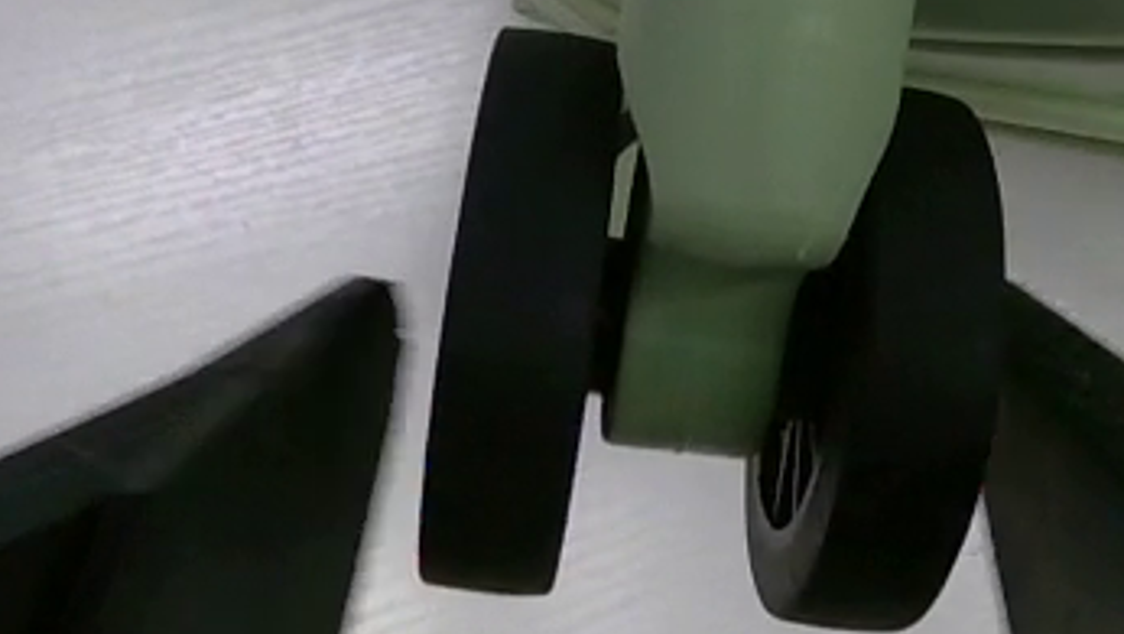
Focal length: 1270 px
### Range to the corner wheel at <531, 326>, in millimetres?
112

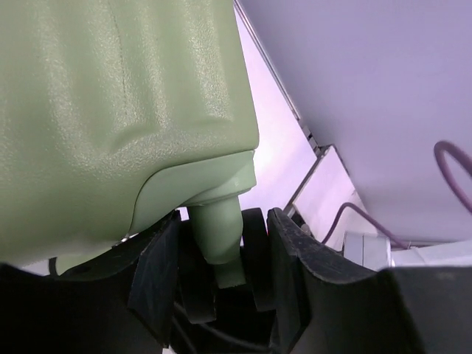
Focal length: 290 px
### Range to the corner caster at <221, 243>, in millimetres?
125

